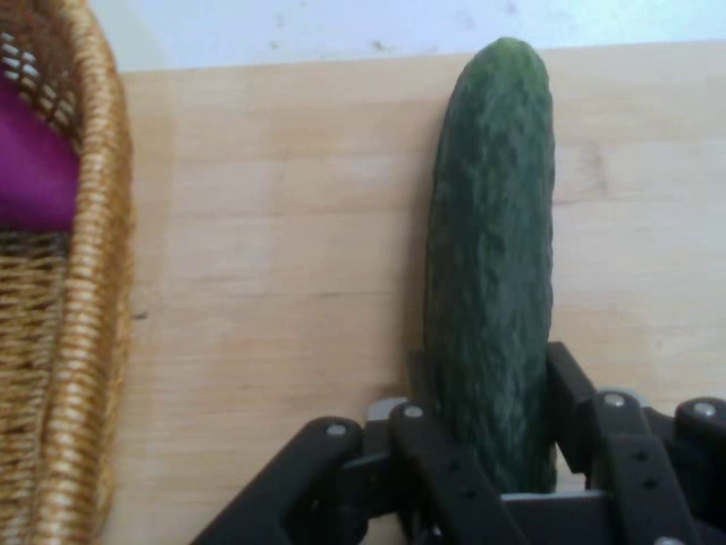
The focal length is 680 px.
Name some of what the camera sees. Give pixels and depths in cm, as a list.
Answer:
- cucumber (490, 273): 17.3 cm

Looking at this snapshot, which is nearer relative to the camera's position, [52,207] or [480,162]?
[480,162]

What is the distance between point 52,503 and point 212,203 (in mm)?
133

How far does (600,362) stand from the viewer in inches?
8.75

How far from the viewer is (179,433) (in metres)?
0.220

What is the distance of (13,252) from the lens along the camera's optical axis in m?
0.244

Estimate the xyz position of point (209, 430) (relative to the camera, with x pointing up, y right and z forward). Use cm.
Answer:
(-5.1, -4.9, 22.0)

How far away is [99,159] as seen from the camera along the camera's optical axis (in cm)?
17.6

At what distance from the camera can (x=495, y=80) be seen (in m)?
0.201

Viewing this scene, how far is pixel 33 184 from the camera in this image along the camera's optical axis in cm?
22.1

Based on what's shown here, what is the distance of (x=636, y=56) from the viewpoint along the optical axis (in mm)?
270

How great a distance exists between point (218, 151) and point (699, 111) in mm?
181

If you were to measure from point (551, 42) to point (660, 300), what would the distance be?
0.395 feet

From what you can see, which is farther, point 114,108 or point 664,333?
point 664,333

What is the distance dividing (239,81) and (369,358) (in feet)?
0.417

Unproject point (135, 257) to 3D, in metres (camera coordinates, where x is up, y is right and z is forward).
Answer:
(0.005, -0.081, 0.246)

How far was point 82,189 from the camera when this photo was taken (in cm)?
17.3

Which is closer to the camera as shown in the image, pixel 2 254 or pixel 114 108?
pixel 114 108
